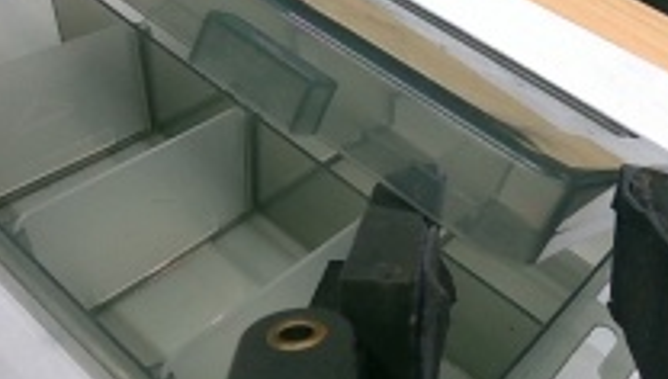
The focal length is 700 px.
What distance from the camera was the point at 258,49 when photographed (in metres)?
0.09

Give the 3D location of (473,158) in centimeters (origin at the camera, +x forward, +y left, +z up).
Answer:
(7.3, -1.5, 0.3)

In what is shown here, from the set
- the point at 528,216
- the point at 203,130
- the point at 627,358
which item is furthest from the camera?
the point at 203,130

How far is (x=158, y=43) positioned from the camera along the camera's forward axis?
0.692ft

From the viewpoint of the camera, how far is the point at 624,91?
0.933 feet

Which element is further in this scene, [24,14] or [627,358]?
[24,14]

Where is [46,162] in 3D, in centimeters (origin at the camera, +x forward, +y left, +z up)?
(22.1, 8.1, 0.8)

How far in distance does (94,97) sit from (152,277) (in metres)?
0.06

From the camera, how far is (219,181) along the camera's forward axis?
0.659ft

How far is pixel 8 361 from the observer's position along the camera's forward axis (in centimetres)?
18.5

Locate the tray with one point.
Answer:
[33,104]

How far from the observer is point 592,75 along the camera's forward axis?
0.29 meters

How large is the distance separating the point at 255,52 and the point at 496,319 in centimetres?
10.0

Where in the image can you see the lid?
(322, 8)

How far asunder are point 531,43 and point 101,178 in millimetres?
207

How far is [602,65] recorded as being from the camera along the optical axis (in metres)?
0.30

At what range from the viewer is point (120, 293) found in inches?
7.83

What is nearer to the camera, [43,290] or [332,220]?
[43,290]
